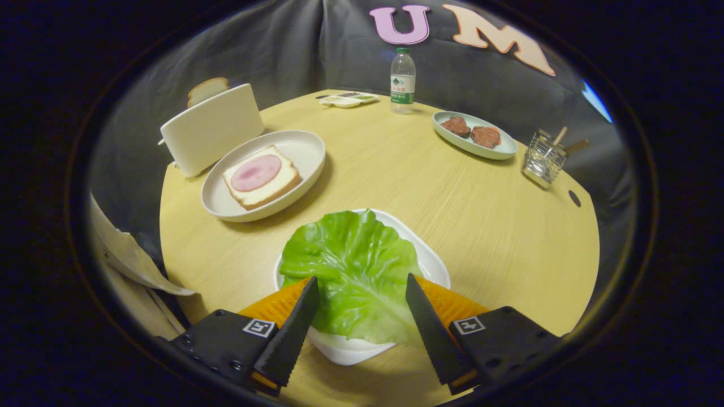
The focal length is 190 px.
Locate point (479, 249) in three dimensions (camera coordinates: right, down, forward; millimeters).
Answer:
(134, 53, 186)

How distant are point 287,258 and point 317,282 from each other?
0.041 metres

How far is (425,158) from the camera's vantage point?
29.3cm

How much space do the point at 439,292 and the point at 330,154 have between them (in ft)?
0.947

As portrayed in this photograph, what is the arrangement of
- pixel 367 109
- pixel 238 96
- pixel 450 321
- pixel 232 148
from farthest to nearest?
pixel 367 109 > pixel 232 148 > pixel 238 96 > pixel 450 321

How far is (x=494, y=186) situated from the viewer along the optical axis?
0.246 m

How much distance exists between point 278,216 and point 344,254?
0.389 feet

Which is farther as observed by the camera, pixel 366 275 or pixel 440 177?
pixel 440 177

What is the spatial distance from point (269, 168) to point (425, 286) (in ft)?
0.835

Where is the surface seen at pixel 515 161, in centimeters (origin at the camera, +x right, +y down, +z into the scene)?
(32.2, -12.3, 29.1)

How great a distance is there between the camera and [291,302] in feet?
0.324

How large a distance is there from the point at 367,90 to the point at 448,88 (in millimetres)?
397

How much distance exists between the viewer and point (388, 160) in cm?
29.1

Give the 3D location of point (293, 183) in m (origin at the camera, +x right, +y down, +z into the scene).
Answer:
(-0.096, -0.040, 0.227)

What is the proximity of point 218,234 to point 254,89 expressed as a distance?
3.006 ft

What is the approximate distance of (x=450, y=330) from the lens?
2.57 inches

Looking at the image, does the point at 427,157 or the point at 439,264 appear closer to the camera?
the point at 439,264

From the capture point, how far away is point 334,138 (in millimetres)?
346

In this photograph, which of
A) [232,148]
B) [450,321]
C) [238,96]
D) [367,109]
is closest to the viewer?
[450,321]

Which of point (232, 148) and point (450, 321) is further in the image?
point (232, 148)

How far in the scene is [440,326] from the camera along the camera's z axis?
7.0 centimetres

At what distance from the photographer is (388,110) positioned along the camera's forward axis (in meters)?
0.441

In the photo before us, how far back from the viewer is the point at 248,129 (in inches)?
12.27
